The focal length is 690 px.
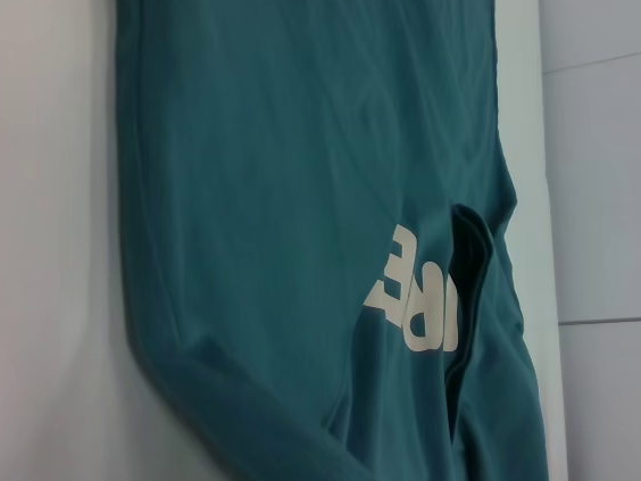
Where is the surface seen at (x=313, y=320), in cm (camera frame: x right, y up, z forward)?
(-0.3, -3.0, 25.7)

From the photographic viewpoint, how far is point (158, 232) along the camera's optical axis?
7.08 inches

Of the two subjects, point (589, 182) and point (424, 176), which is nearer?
point (424, 176)

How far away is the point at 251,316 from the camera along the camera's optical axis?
0.217 meters

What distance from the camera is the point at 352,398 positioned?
291 millimetres

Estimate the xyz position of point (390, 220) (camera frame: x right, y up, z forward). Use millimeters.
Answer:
(35, 10, 348)

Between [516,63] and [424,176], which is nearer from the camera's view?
[424,176]

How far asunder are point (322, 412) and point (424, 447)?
12.0 centimetres

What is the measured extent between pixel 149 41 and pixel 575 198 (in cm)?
89.7

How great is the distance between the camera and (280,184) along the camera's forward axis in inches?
9.60

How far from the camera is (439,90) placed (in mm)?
450

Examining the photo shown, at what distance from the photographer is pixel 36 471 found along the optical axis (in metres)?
0.150

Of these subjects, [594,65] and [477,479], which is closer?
[477,479]

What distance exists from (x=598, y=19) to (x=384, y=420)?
92.0cm

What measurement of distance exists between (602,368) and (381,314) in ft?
2.244

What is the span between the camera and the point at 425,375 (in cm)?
36.6

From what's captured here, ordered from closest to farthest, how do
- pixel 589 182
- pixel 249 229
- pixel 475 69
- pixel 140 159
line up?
pixel 140 159, pixel 249 229, pixel 475 69, pixel 589 182

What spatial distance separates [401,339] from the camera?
0.352 meters

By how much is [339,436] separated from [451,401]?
133 mm

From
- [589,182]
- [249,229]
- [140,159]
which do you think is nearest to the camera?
[140,159]

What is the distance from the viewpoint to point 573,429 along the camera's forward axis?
0.900m

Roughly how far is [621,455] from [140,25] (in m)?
0.864

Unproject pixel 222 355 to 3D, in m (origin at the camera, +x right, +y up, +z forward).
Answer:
(-0.028, -0.033, 0.198)
